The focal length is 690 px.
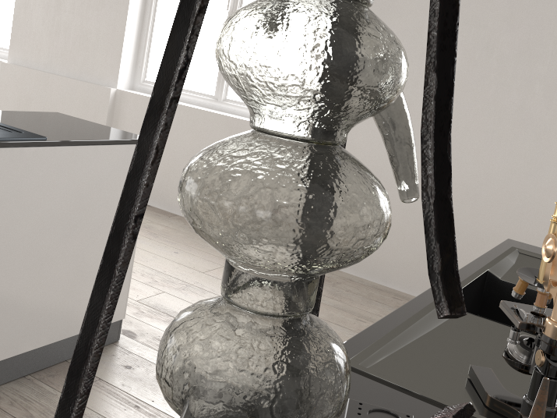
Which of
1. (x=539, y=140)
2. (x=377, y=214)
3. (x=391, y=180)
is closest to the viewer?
(x=377, y=214)

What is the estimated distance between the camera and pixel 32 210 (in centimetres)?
239

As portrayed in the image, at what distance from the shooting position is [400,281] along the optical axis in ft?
14.5

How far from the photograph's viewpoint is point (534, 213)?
3974 mm

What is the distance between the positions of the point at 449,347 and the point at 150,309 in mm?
2413

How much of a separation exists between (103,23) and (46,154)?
11.3 ft

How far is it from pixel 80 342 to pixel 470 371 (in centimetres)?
87

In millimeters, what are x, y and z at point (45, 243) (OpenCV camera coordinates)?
(-833, 122, 2484)

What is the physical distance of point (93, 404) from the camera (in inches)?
98.1

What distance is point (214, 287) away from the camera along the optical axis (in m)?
3.87

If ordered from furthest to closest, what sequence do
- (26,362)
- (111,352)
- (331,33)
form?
(111,352) > (26,362) > (331,33)

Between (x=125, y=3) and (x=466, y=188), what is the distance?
304 centimetres

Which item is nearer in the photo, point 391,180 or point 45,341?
point 45,341

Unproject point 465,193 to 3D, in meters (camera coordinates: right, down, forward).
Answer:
(1.13, -0.10, 4.16)

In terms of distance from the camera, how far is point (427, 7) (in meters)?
4.15

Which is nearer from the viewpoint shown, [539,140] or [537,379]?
[537,379]

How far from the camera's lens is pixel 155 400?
2.59 m

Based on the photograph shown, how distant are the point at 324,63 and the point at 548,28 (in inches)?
156

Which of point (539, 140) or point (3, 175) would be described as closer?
point (3, 175)

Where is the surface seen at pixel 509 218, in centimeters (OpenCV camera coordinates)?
(136, 6, 405)

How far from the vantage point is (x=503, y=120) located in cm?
400

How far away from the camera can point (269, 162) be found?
1.00 feet

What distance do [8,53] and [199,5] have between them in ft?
21.1
